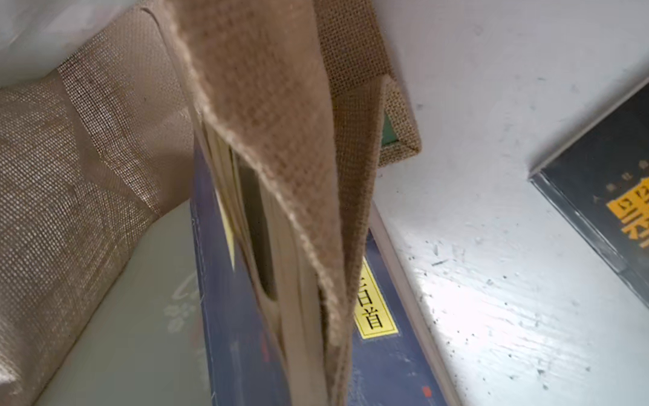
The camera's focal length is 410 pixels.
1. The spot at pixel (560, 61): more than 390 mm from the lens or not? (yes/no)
No.
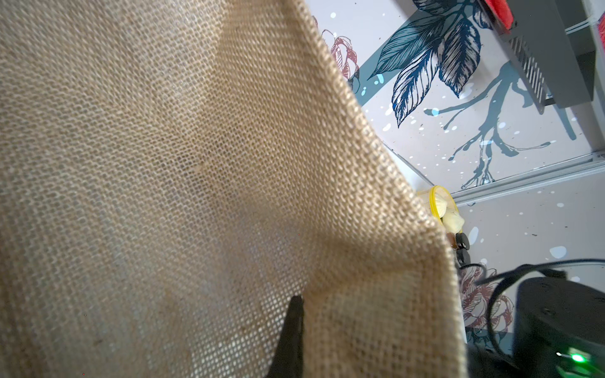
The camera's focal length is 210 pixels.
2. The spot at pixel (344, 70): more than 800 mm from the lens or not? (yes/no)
No.
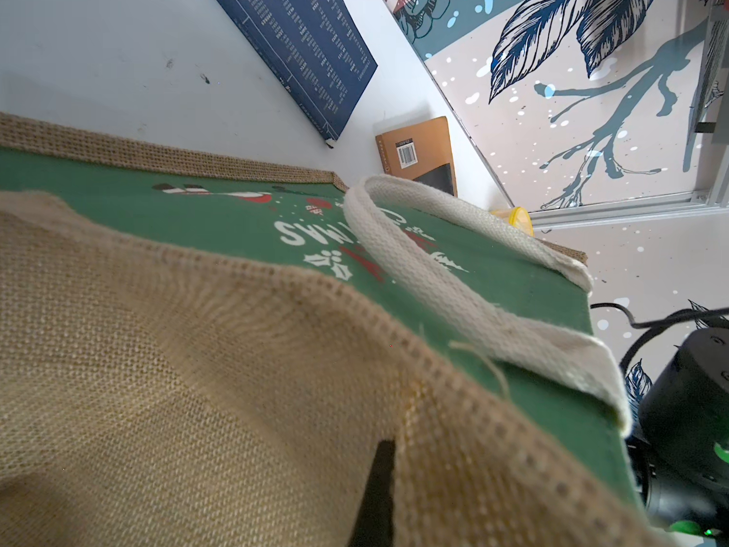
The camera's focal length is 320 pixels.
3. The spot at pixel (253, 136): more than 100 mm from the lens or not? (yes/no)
Yes.
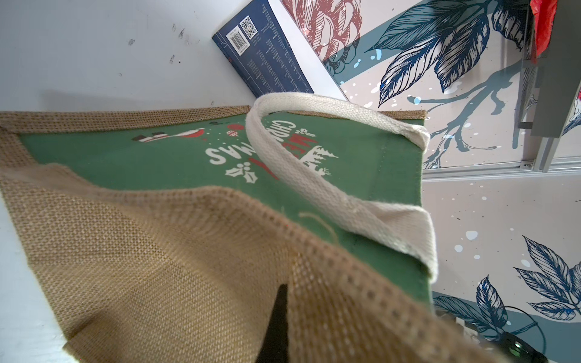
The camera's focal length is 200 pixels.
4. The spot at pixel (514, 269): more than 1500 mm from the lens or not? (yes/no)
No.
